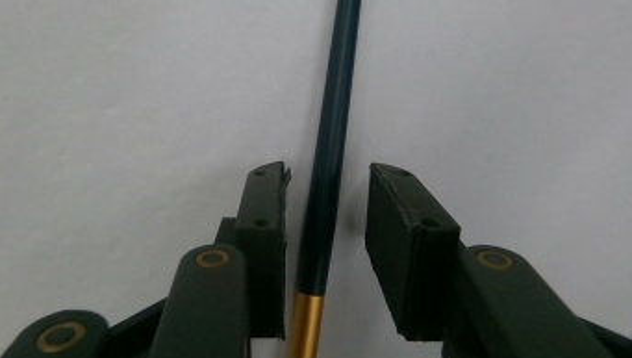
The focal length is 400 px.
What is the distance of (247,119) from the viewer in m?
0.11

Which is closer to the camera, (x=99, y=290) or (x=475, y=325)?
(x=475, y=325)

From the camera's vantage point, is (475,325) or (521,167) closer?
(475,325)

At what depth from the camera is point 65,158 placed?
0.10 metres

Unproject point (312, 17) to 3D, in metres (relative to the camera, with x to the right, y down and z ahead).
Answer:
(-0.001, -0.045, 0.114)

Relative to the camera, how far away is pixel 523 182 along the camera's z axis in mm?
126

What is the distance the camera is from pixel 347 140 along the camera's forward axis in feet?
0.38

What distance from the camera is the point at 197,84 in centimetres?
11.0

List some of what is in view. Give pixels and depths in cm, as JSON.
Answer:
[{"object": "pen", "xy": [328, 156], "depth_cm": 11.3}]

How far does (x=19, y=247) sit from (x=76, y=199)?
2.1 cm

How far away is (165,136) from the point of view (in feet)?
0.36

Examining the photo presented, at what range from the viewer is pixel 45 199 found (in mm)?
104

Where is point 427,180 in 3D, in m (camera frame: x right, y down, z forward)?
(0.033, 0.001, 0.121)

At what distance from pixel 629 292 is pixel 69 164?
173 millimetres

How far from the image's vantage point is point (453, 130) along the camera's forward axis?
12.1 centimetres

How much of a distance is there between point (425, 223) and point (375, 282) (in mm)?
51

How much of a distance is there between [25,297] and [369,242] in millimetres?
96

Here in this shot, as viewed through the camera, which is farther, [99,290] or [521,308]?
[99,290]
